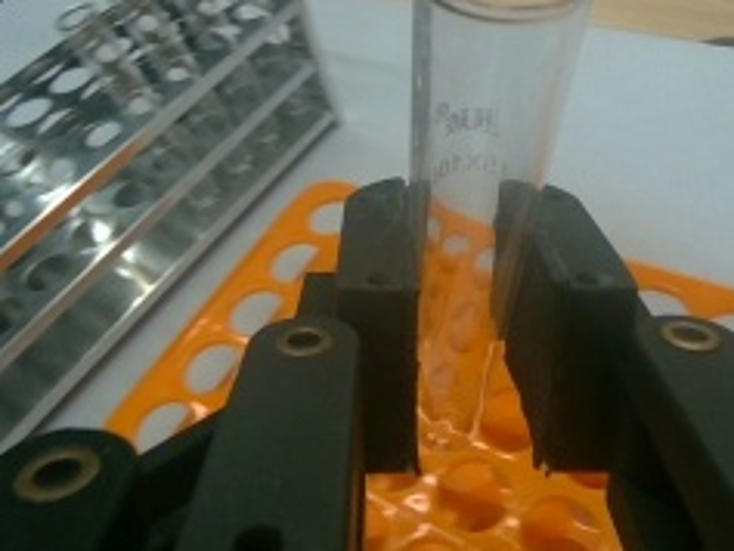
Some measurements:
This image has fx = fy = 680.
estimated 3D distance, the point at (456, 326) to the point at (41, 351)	219 millimetres.
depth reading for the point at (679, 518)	72 millimetres.
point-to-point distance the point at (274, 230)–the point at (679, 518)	187 millimetres.
